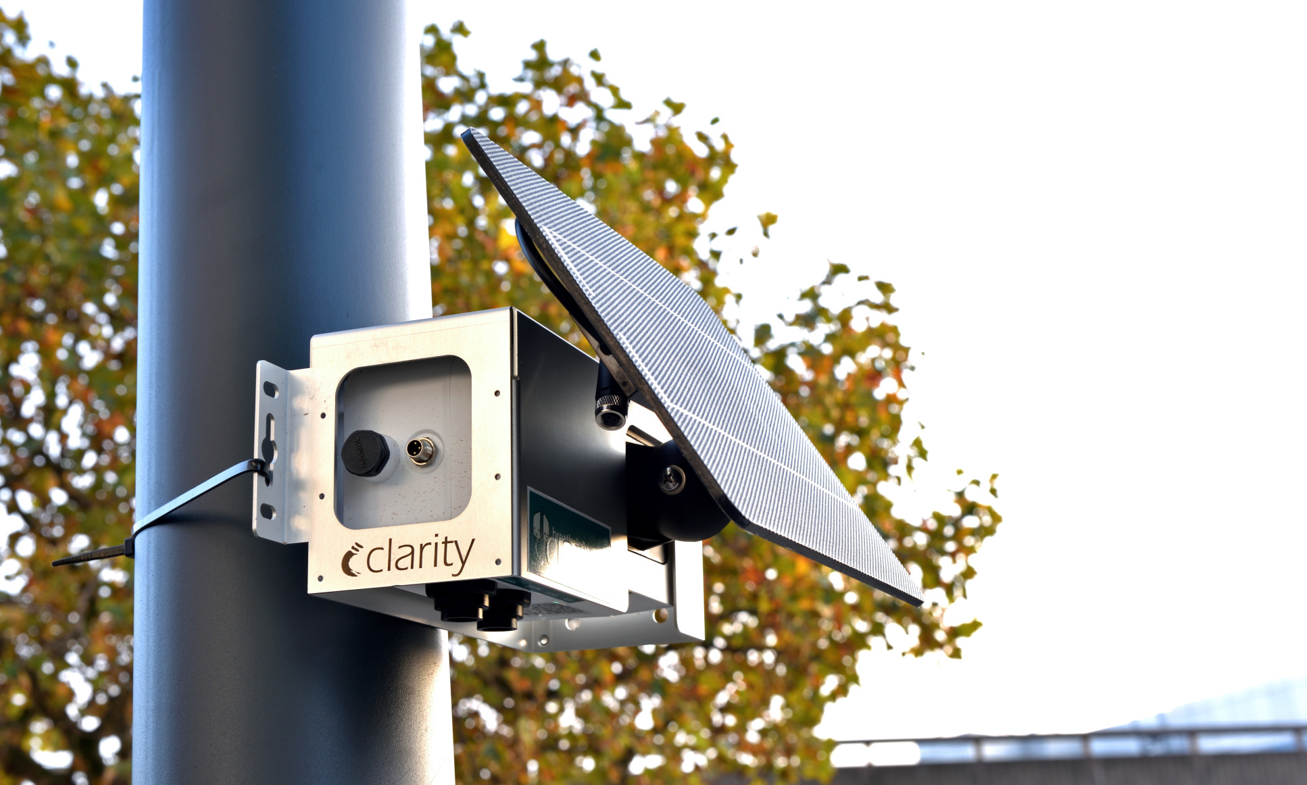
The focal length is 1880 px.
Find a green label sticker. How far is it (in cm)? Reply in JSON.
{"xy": [569, 546], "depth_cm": 90.5}
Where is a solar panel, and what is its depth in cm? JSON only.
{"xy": [698, 384], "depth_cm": 95.4}
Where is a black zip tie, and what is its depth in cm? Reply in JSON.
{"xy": [166, 511], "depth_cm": 92.2}
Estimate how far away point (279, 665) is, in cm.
90.7
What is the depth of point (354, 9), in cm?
104.1
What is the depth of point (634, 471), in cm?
98.5
